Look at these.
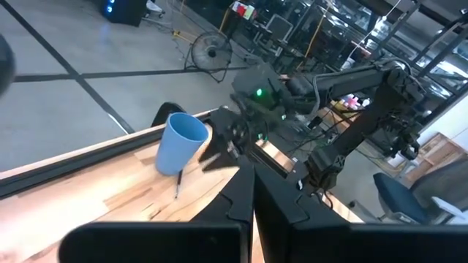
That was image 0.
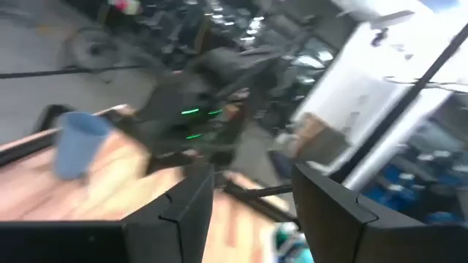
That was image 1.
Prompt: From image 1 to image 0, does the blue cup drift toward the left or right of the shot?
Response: right

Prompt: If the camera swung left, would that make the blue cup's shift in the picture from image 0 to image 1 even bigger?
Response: no

